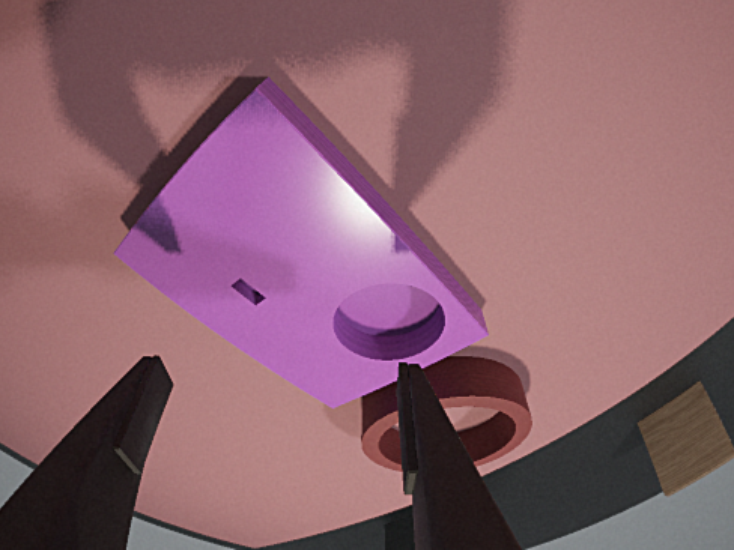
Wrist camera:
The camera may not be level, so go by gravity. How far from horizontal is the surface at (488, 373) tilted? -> 90°
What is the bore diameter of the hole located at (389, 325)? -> 4 centimeters
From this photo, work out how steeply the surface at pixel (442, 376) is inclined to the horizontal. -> 90°
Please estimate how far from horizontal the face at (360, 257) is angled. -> 0°
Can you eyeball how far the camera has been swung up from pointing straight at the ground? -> 40°
